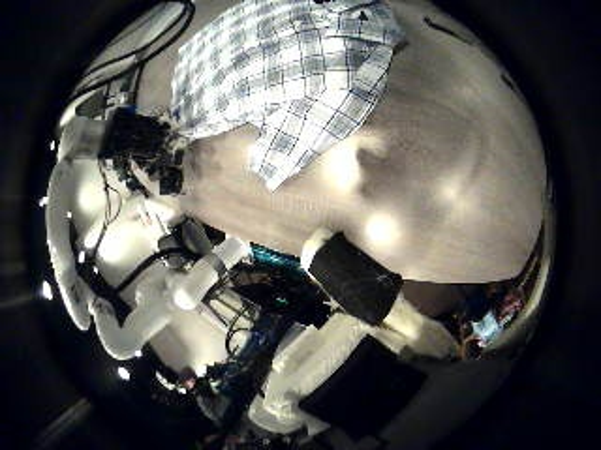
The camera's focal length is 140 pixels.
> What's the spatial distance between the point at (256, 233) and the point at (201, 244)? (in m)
Around 1.370 m.
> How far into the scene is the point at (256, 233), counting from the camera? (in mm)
I'd say 349 mm.
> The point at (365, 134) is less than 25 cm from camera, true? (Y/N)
Y
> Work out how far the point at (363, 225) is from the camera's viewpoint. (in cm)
It's 22.6 cm away.
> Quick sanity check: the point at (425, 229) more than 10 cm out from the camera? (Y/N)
Y
